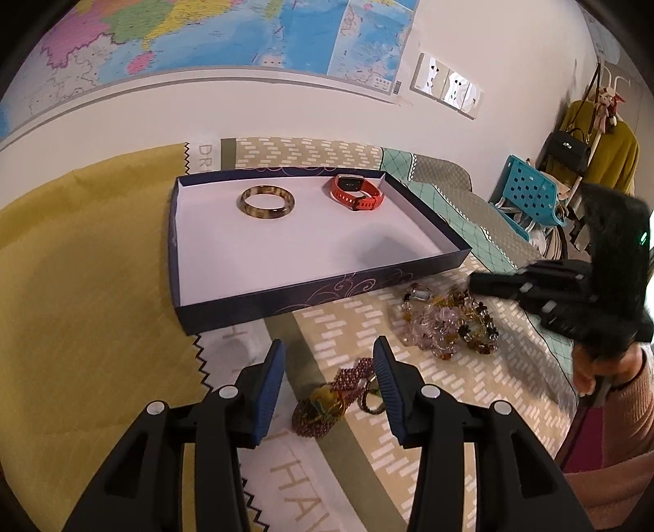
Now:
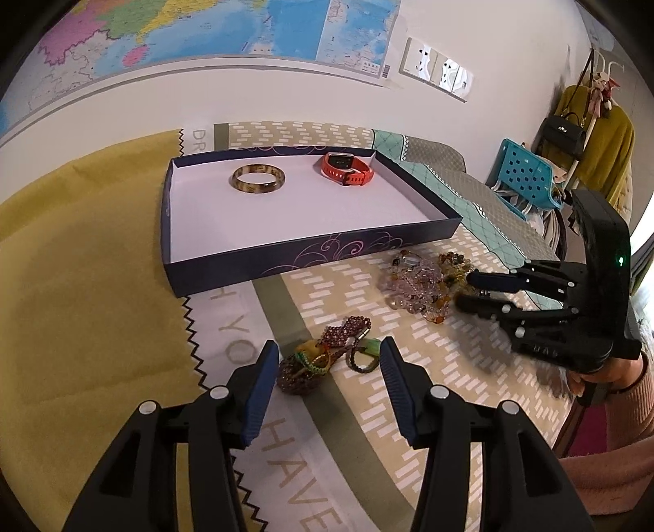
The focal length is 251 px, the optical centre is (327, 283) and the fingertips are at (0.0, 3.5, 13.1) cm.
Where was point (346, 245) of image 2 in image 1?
[359, 283]
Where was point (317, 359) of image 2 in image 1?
[332, 407]
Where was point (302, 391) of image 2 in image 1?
[317, 434]
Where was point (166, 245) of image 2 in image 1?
[175, 282]
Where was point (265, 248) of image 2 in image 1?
[279, 290]
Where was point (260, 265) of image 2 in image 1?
[273, 306]
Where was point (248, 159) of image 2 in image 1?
[256, 179]
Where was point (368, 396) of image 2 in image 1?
[379, 436]
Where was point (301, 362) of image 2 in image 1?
[316, 409]
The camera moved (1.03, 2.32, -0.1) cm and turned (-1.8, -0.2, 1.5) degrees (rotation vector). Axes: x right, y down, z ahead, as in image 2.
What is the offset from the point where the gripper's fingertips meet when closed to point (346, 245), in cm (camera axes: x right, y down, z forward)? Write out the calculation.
Same point in image 1: (359, 283)
Lens distortion: small
With the camera's turn undone = (359, 283) rotated by (1.8, 0.2, -1.5) degrees = (360, 274)
Disparity in y = 274 - 245 = 29 px
Pixels from centre = 274 - 283 = -9 px
Depth = (focal length * move down - pixels from centre * move ahead) / disparity = (251 * 2.32 - (-9) * (-0.1)) / 29 = (582.32 - 0.9) / 29 = 581.42 / 29 = 20.0 cm
Right of the camera = (x - centre x) * depth / focal length = (346 - 327) * 20.0 / 251 = 1.5 cm
Down from the camera = (y - centre y) * depth / focal length = (245 - 283) * 20.0 / 251 = -3.0 cm
Offset = (right, down, depth) - fingertips = (1.5, -3.0, 20.0) - (0.0, 3.5, 13.1) = (1.5, -6.5, 6.9) cm
If I closed now, would that point be between the fingertips? no
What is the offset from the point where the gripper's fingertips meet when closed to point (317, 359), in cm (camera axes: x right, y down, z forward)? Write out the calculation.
Same point in image 1: (332, 407)
Lens distortion: too large to triangulate
Depth by eye ≈ 12.9 cm
Right of the camera = (x - centre x) * depth / focal length = (317 - 327) * 12.9 / 251 = -0.5 cm
Down from the camera = (y - centre y) * depth / focal length = (359 - 283) * 12.9 / 251 = 3.9 cm
Offset = (right, down, depth) - fingertips = (-0.5, 3.9, 12.9) - (0.0, 3.5, 13.1) = (-0.5, 0.4, -0.2) cm
If I closed now, would that point be between the fingertips? yes
